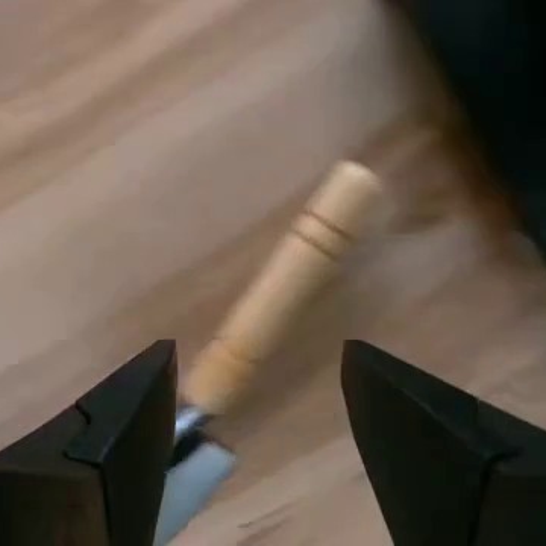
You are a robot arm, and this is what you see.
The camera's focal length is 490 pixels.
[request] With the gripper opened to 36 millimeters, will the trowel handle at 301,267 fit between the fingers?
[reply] Yes.
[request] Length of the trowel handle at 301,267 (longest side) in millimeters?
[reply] 97 millimeters.
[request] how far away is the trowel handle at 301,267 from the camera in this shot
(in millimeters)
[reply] 160 millimeters.
